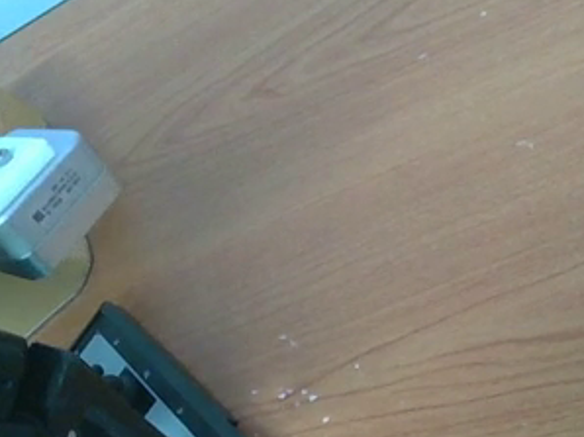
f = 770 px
which farther the spot at pixel (130, 202) or the spot at pixel (81, 385) = The spot at pixel (130, 202).
measured distance the spot at pixel (443, 161) to the spot at pixel (130, 202) = 20.1 centimeters.
depth offset the spot at pixel (410, 38) relative to the spot at pixel (443, 161) = 5.3 centimeters.
Euclidean distance the spot at pixel (418, 153) to the spot at pixel (410, 38) = 7.5 centimeters.
the spot at pixel (418, 153) depth (from camera) = 36.1 centimeters.
